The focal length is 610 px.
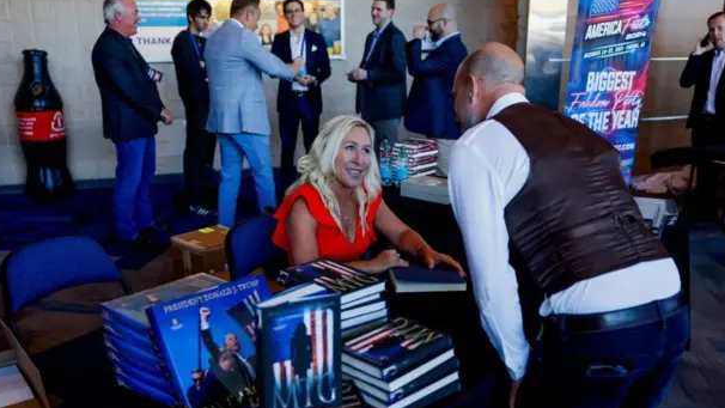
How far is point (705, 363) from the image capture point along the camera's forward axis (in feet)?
9.12

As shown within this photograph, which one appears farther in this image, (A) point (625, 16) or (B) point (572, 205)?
(A) point (625, 16)

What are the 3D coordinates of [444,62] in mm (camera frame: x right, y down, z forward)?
(565, -974, 4201)

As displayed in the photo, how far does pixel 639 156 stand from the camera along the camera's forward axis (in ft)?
21.8

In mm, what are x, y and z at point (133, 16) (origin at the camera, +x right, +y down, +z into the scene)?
(-1441, -1181, 3856)

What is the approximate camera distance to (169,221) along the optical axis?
15.7ft

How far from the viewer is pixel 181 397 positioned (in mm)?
1130

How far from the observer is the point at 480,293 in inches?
52.8

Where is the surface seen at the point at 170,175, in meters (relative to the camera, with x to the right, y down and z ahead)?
(-1.93, -0.29, 6.18)

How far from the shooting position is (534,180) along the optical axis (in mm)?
1277

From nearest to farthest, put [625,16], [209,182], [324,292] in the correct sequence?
[324,292], [625,16], [209,182]

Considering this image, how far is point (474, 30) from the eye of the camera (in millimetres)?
6600

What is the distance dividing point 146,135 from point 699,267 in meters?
3.73

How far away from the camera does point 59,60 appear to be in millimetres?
5631

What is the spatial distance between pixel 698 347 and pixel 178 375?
2.69 m

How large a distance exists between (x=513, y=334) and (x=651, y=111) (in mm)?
6030

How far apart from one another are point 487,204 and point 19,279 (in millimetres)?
1523

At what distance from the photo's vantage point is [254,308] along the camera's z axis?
110 centimetres

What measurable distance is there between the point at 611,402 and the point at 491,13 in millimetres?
5885

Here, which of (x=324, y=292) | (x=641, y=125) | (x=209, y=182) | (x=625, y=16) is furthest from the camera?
(x=641, y=125)

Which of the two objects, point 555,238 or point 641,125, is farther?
point 641,125

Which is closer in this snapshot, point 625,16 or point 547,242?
point 547,242

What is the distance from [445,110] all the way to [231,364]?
346 centimetres
